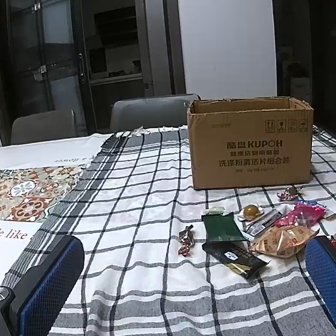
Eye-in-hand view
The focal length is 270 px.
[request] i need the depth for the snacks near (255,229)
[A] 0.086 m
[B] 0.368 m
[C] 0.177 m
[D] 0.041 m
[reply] [B]
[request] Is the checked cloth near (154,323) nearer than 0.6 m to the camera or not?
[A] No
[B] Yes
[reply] [B]
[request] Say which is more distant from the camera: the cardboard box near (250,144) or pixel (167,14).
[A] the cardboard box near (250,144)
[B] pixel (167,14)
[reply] [B]
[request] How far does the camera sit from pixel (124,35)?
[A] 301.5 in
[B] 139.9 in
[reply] [B]
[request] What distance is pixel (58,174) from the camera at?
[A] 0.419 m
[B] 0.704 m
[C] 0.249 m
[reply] [B]
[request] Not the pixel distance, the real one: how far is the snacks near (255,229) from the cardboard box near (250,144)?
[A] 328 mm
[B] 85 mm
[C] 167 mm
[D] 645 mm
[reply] [C]
